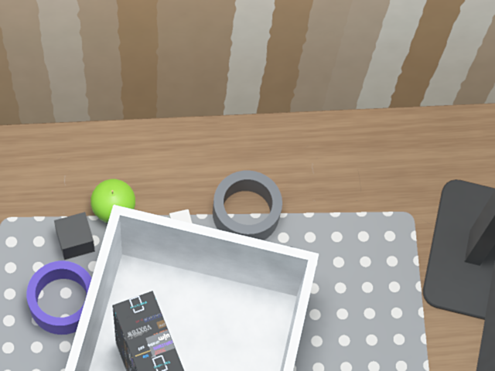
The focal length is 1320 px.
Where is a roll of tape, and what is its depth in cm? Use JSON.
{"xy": [45, 279], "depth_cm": 198.2}
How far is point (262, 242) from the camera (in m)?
1.876
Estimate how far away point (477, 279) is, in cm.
204.9
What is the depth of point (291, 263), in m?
1.901
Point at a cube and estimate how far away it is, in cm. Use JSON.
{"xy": [74, 236], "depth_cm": 198.9}
